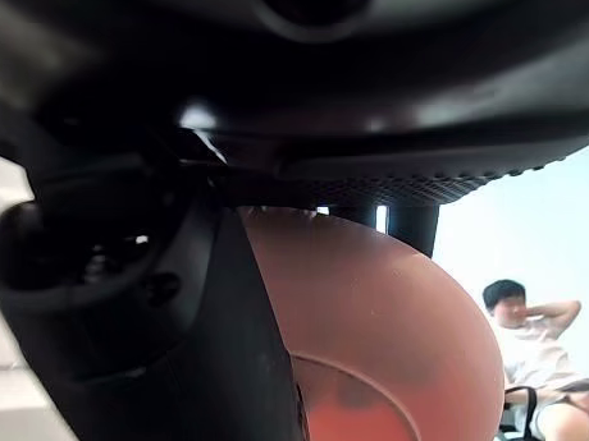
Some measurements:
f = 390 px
Note to self: check how much farther the spot at [375, 375] is from the camera than the spot at [429, 82].
The spot at [375, 375] is 4.9cm farther back.
quick q: the spot at [544, 160] under 3cm from the cam?
no
how far is the spot at [325, 214] from the spot at [96, 247] in real life
6.4cm
Distance from camera: which is greater, the spot at [210, 228] or the spot at [325, 214]?
The spot at [325, 214] sits farther back.
What's the depth of the spot at [414, 376] in this frame?
Its depth is about 9.7cm.
